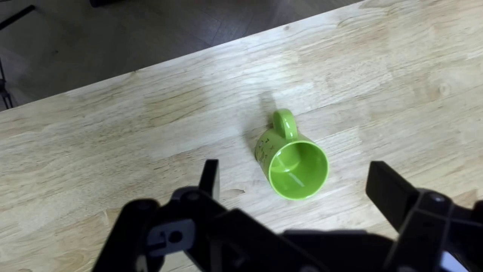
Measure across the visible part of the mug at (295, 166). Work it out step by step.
True size ≈ 11.9 cm
Edges: (266, 131), (316, 191)
Apparent size = √((316 − 266)² + (191 − 131)²) = 78 px
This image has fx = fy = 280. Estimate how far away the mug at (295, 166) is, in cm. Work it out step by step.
Distance = focal length × true size ÷ apparent size = 280 × 11.9 ÷ 78 = 42.7 cm
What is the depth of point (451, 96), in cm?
48.1
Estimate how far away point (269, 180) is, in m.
0.37
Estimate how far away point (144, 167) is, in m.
0.44
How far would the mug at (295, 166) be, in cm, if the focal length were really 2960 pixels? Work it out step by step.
Distance = focal length × true size ÷ apparent size = 2960 × 11.9 ÷ 78 = 451.6 cm
